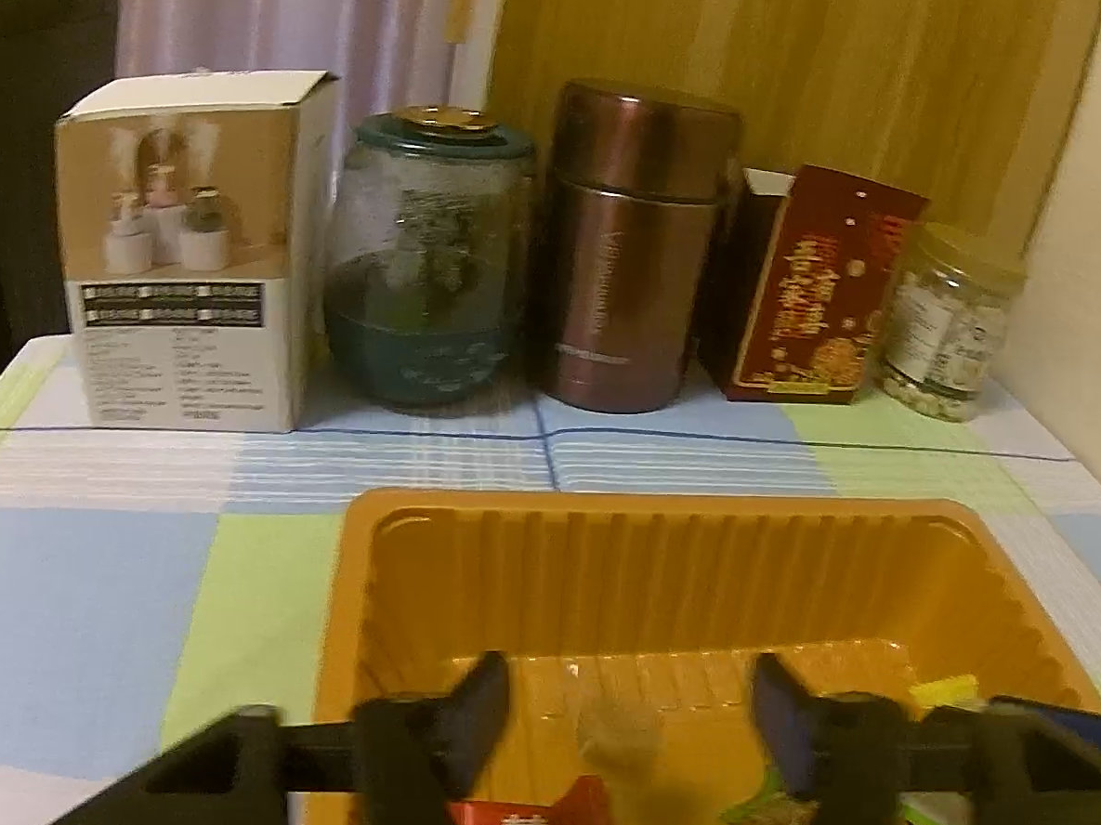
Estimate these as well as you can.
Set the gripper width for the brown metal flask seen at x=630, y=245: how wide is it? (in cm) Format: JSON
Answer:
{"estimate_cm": 10}
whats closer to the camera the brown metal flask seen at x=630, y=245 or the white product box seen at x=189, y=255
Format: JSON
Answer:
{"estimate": "white product box"}
